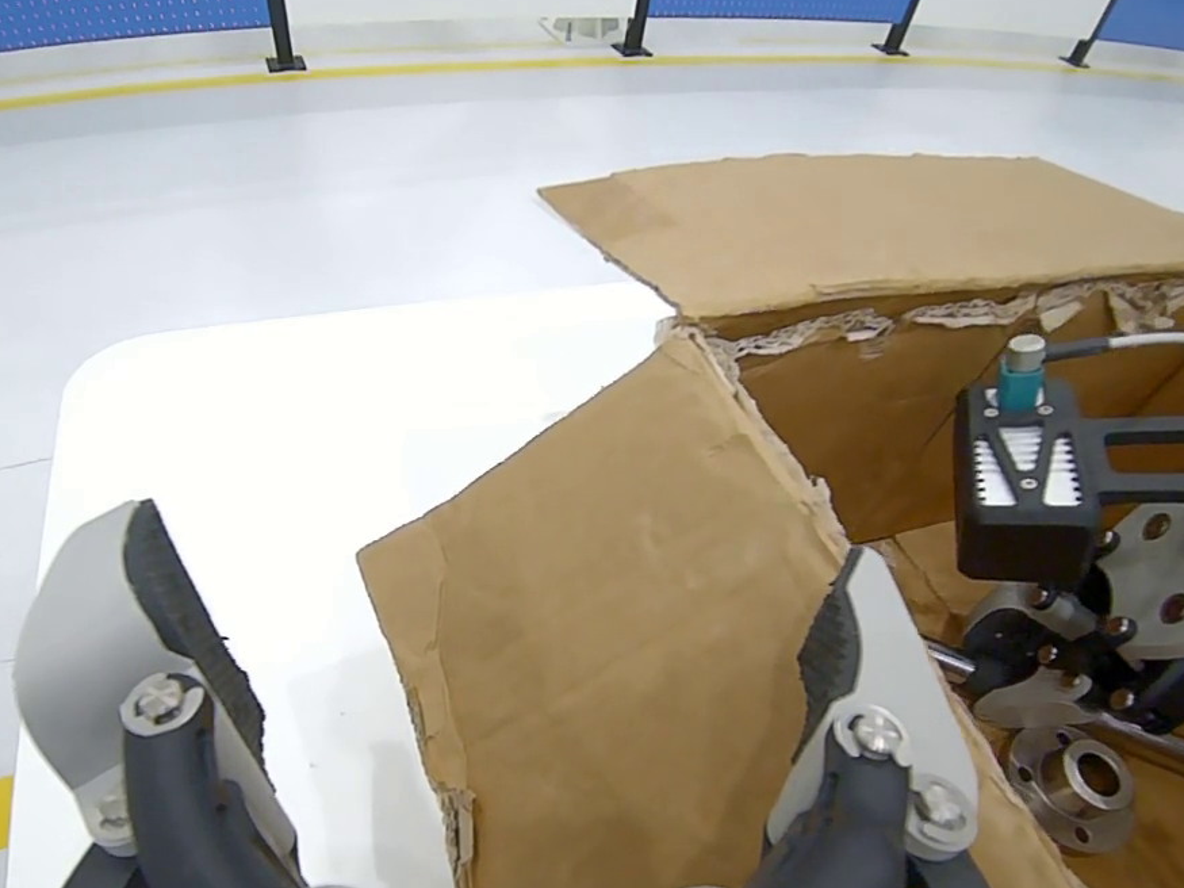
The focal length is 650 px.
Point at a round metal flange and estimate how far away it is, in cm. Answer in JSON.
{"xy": [1076, 785], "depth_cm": 24.9}
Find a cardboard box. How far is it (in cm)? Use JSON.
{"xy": [596, 627], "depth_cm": 13.9}
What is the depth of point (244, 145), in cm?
185.5
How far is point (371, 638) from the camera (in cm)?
28.7
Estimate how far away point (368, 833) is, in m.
0.239
